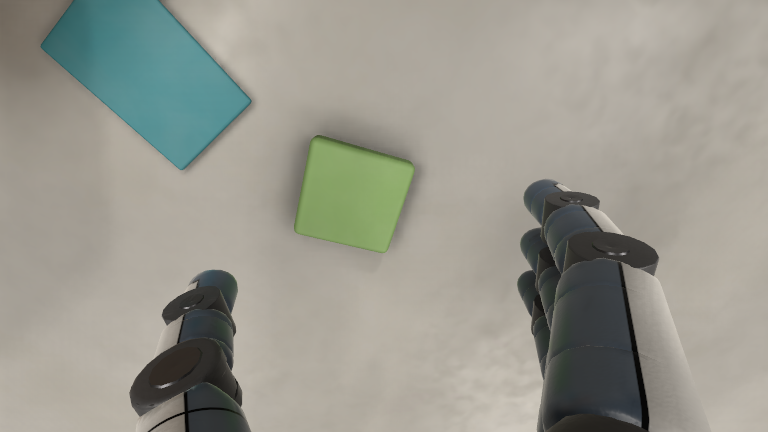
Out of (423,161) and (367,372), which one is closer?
(423,161)

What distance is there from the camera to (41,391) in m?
0.35

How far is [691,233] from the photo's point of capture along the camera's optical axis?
306 millimetres

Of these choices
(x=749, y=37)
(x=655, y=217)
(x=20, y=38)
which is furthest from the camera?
(x=655, y=217)

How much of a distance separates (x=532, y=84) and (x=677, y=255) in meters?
0.26

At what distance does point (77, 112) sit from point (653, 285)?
359 millimetres

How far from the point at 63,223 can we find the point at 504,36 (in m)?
0.42

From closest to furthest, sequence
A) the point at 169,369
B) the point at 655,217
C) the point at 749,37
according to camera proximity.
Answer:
the point at 169,369 < the point at 749,37 < the point at 655,217

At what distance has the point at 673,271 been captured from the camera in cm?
32.4

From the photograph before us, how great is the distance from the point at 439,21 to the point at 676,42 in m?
0.20

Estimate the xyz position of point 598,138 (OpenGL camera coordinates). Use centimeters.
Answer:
(19.4, 7.0, -26.0)

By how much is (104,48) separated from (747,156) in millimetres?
559

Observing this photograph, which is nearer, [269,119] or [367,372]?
[269,119]

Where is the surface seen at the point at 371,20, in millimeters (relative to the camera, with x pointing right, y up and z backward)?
(-9, 147, -216)

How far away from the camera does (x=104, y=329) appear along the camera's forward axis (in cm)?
31.5

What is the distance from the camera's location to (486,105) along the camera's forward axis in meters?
0.24

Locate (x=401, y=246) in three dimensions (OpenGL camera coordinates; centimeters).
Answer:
(1.8, -3.1, -29.4)

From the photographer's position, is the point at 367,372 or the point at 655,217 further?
the point at 367,372

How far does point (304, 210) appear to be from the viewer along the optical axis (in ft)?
0.82

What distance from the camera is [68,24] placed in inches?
8.00

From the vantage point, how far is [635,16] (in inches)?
8.81

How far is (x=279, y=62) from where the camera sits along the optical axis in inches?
8.80

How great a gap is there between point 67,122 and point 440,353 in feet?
1.40
